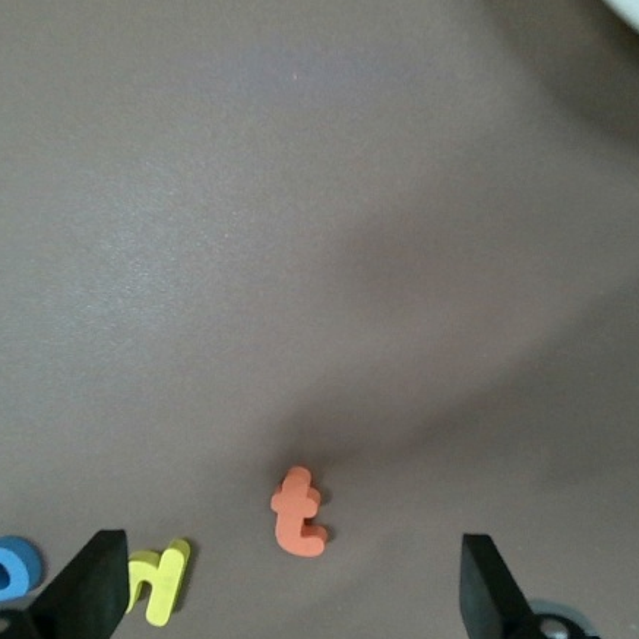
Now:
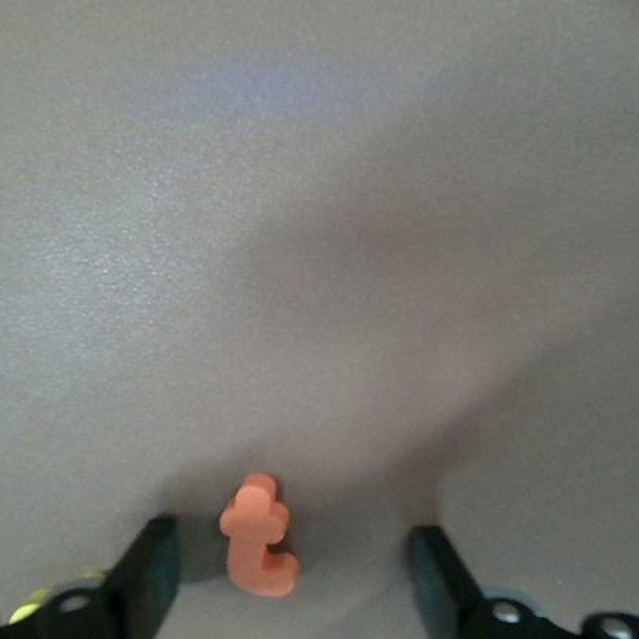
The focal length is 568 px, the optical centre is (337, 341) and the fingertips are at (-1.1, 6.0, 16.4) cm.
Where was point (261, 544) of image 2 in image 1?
[299, 518]
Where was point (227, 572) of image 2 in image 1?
[275, 536]
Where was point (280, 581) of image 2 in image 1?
[314, 545]
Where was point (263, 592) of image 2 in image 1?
[301, 553]
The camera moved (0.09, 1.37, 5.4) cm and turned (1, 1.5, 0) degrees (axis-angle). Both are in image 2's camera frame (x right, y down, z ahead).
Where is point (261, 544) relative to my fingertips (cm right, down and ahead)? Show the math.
Same point in image 1: (299, 518)
Lens distortion: small
Without the rotation = (299, 518) rotated by (-1, -1.5, 0) degrees = (284, 529)
Parallax in x = 284 - 261 = 23 px
Pixels from centre = 284 - 337 = -53 px
Depth = (focal length * move right - pixels from centre * move ahead) / parallax = (568 * 0.09 - (-53) * 5.4) / 23 = (51.12 - (-286.2)) / 23 = 337.32 / 23 = 14.7 cm
Right of the camera = (x - centre x) * depth / focal length = (261 - 337) * 14.7 / 568 = -2.0 cm
Down from the camera = (y - centre y) * depth / focal length = (544 - 341) * 14.7 / 568 = 5.3 cm
From the fingertips = (right, down, depth) - fingertips = (-2.0, 5.3, 14.7) - (-1.1, 6.0, 16.4) = (-0.9, -0.7, -1.7) cm
Between the fingers? yes
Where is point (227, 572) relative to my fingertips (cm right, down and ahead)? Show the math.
Same point in image 1: (275, 536)
Lens distortion: small
Without the rotation = (275, 536) rotated by (-1, -1.5, 0) degrees = (259, 548)
Parallax in x = 259 - 227 = 32 px
Pixels from centre = 259 - 337 = -78 px
Depth = (focal length * move right - pixels from centre * move ahead) / parallax = (568 * 0.09 - (-78) * 5.4) / 32 = (51.12 - (-421.2)) / 32 = 472.32 / 32 = 14.8 cm
Right of the camera = (x - centre x) * depth / focal length = (227 - 337) * 14.8 / 568 = -2.9 cm
Down from the camera = (y - centre y) * depth / focal length = (572 - 341) * 14.8 / 568 = 6.0 cm
From the fingertips = (right, down, depth) - fingertips = (-2.9, 6.0, 14.8) - (-1.1, 6.0, 16.4) = (-1.8, 0.0, -1.6) cm
Between the fingers? yes
